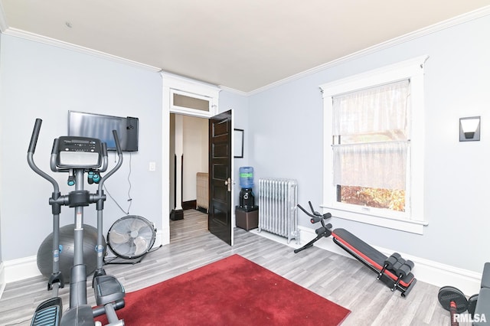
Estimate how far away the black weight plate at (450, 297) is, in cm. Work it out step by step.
Endpoints: (438, 299), (467, 299)
Actual size ≈ 26.1 cm
Size in pixels = 467 - 438 = 29 px
Focal length ≈ 210 px
Depth = focal length × actual size / size in pixels = 210 × 26.1 / 29 = 189.0 cm
